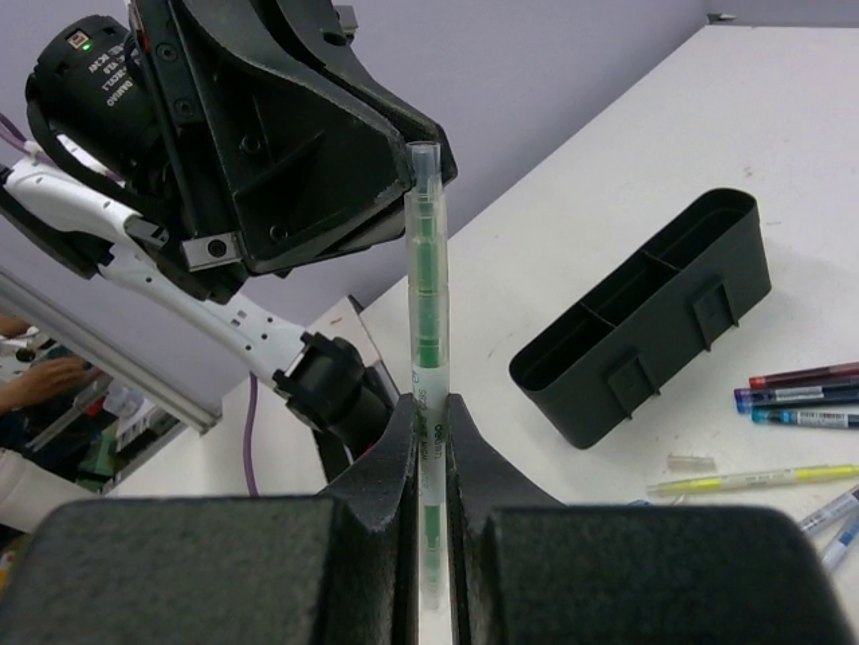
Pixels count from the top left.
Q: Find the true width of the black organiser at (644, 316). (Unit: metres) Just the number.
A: 0.104
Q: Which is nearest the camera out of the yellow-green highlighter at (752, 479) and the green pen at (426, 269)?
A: green pen
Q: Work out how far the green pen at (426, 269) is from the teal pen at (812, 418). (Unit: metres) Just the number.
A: 0.378
